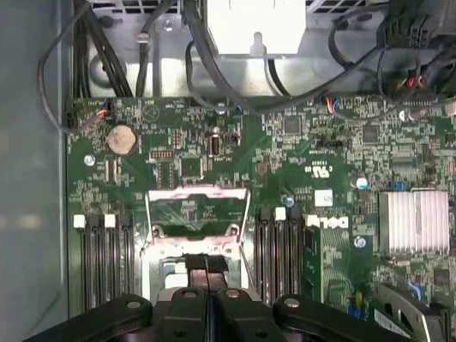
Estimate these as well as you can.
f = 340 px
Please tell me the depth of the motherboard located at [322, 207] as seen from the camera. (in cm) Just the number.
24.9
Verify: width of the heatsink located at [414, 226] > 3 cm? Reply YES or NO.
YES
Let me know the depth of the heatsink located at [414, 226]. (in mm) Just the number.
241
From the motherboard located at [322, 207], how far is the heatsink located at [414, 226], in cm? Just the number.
6.5
